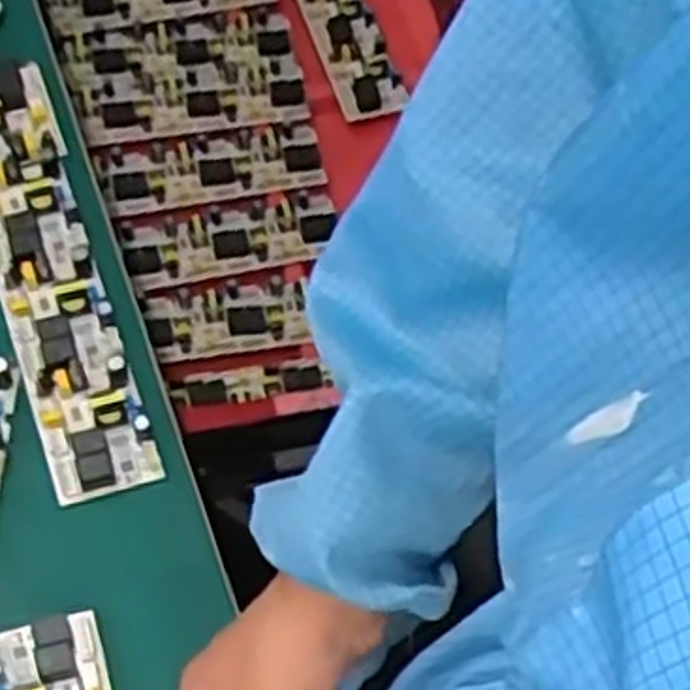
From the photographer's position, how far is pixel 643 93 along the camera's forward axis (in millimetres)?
281

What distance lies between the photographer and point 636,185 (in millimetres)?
300

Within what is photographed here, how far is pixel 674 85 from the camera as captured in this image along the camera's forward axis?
0.887 feet

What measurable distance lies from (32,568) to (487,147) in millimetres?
363

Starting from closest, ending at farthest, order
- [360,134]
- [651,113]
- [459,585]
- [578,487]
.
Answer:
[651,113]
[578,487]
[459,585]
[360,134]

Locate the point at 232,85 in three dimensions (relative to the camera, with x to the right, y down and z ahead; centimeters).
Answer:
(-11.3, -25.2, 121.5)

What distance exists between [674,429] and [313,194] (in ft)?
2.782

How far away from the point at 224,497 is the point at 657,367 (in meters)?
0.718

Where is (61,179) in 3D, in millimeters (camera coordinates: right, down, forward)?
(-184, -106, 779)

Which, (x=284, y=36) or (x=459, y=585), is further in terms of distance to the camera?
(x=284, y=36)

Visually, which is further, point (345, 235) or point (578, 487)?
point (345, 235)

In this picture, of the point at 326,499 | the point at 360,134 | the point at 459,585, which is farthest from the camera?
the point at 360,134

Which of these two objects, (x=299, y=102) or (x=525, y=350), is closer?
(x=525, y=350)

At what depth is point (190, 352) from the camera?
104.4 centimetres

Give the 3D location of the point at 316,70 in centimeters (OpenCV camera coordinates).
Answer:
(-3.1, -26.6, 122.6)

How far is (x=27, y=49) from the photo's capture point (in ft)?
2.812

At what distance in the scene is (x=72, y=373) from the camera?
2.311 feet

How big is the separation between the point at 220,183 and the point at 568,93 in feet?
2.433

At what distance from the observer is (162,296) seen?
1074 mm

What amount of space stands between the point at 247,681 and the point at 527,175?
22.8 centimetres

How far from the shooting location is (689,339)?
31.4cm

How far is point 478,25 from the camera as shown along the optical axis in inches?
17.53

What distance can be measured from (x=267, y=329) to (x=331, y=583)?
2.062 feet
